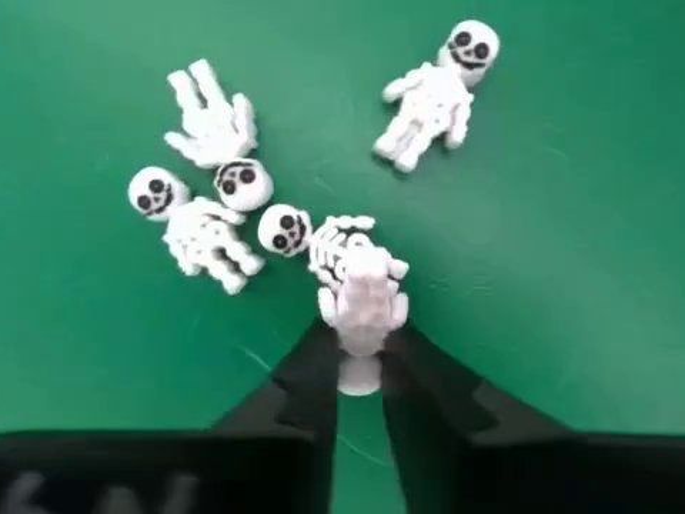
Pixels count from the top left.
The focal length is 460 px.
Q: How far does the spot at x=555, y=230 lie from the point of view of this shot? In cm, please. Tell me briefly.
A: The estimated depth of the spot at x=555, y=230 from the camera is 11.4 cm.
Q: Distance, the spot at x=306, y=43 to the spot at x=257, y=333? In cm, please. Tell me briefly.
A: The spot at x=257, y=333 lies at a distance from the spot at x=306, y=43 of about 7.2 cm.
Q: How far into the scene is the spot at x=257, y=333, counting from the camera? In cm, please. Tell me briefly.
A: The range from the camera to the spot at x=257, y=333 is 11.3 cm.
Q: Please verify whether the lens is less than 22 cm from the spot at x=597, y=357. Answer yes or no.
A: yes
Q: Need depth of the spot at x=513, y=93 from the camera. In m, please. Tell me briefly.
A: Measured from the camera, the spot at x=513, y=93 is 0.113 m away.
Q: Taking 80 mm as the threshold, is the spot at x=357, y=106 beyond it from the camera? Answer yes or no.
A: yes
